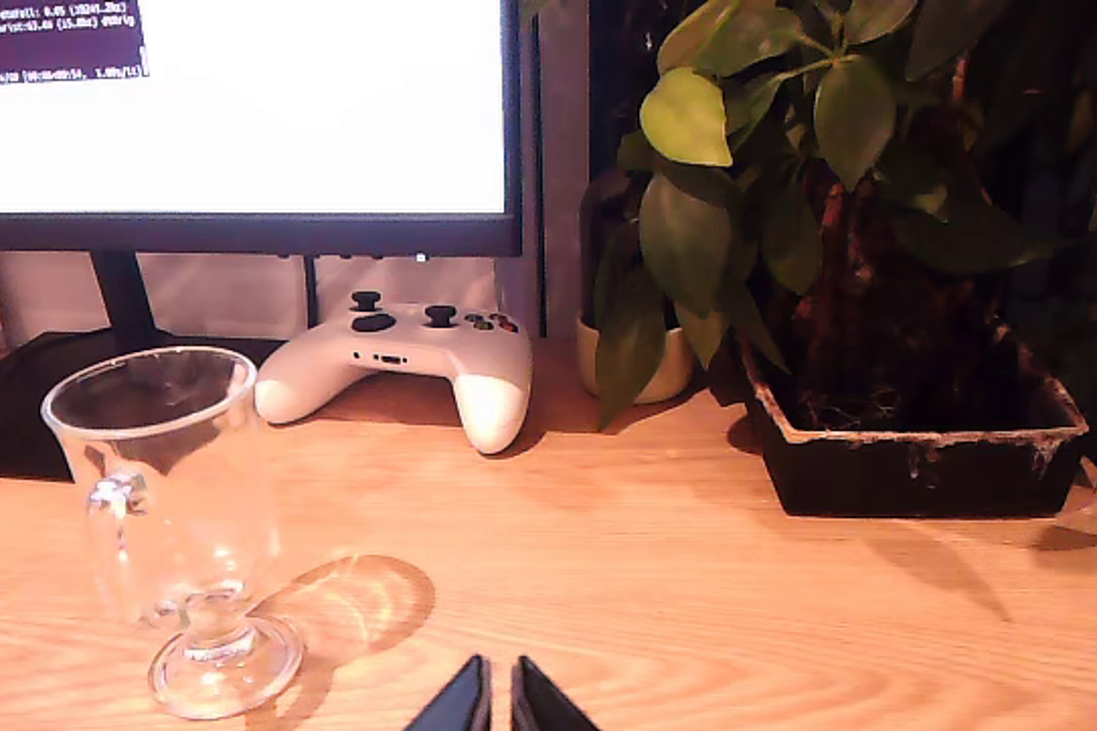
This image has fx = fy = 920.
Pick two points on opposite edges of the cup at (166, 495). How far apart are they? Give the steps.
True span ≈ 12.7 cm
Endpoints: (142, 353), (204, 717)
Apparent span = √((204 - 142)² + (717 - 353)²) = 369 px
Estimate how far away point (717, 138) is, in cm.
34.4
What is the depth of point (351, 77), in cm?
38.1
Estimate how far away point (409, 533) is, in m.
0.412
